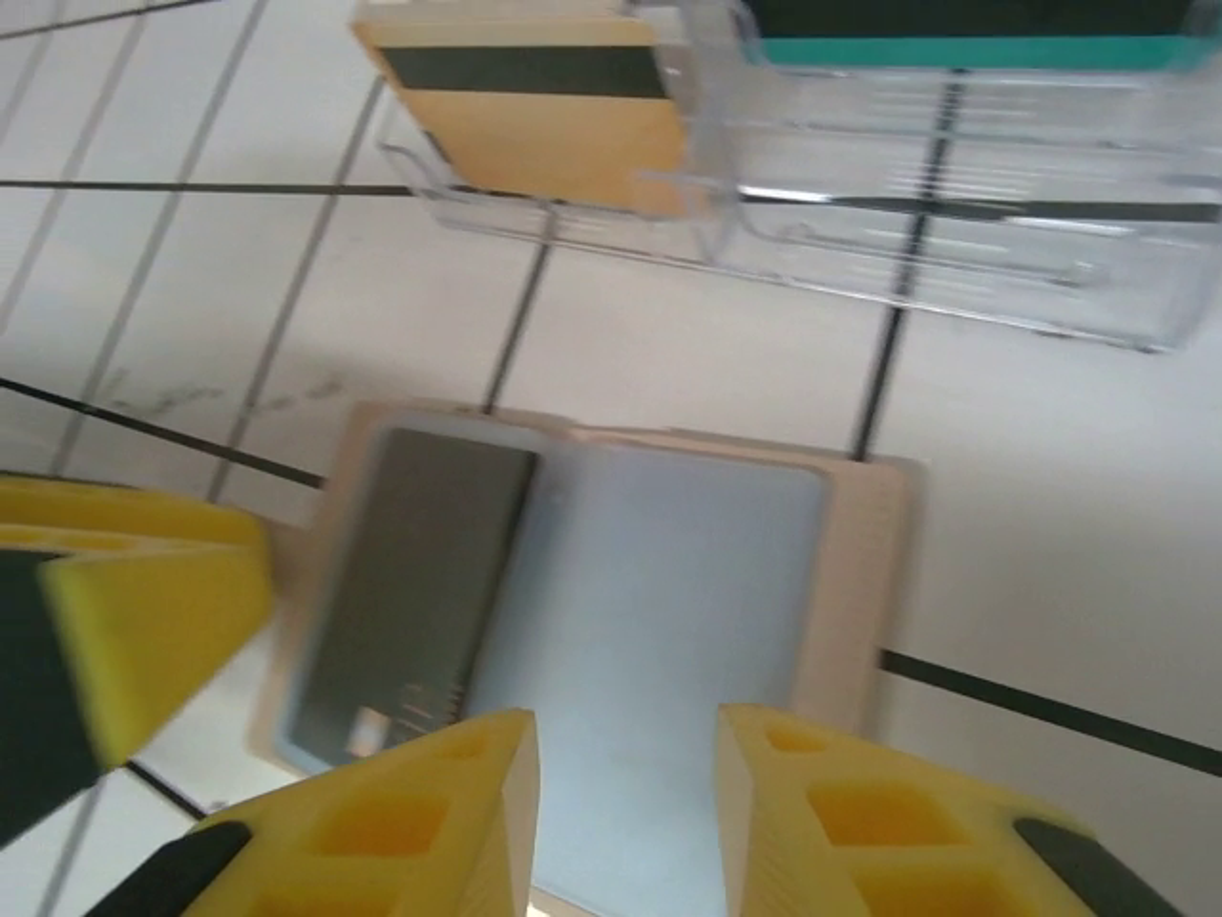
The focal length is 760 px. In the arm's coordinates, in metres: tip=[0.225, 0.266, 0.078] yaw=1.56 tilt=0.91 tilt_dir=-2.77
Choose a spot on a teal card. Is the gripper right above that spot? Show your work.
Teal card: pixel (972, 48)
Spot straight below the gripper: (777, 745)
Error right in the picture: about 0.059 m
Error up in the picture: about 0.122 m
Picture right, in the arm's axes = (cos(yaw), sin(yaw)) = (cos(1.56), sin(1.56)) = (0.011, 1.000)
Picture up, in the arm's axes = (-sin(yaw), cos(yaw)) = (-1.000, 0.011)
Move = error right * picture right + error up * picture up = 0.059 * (0.011, 1.000) + 0.122 * (-1.000, 0.011) = (-0.121, 0.060) m
Goal = tip + move = (0.225, 0.266) + (-0.121, 0.060) = (0.104, 0.326) m
Distance to move = sqrt((-0.121)^2 + 0.060^2) = 0.135 m
Lined up (within 0.02 m)? 0.135 >= 0.02, so no
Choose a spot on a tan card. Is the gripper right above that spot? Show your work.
Tan card: pixel (526, 96)
Spot straight below the gripper: (777, 745)
Error right in the picture: about -0.036 m
Error up in the picture: about 0.148 m
Picture right, in the arm's axes = (cos(yaw), sin(yaw)) = (cos(1.56), sin(1.56)) = (0.011, 1.000)
Picture up, in the arm's axes = (-sin(yaw), cos(yaw)) = (-1.000, 0.011)
Move = error right * picture right + error up * picture up = -0.036 * (0.011, 1.000) + 0.148 * (-1.000, 0.011) = (-0.148, -0.034) m
Goal = tip + move = (0.225, 0.266) + (-0.148, -0.034) = (0.077, 0.232) m
Distance to move = sqrt((-0.148)^2 + (-0.034)^2) = 0.152 m
Lined up (within 0.02 m)? 0.152 >= 0.02, so no
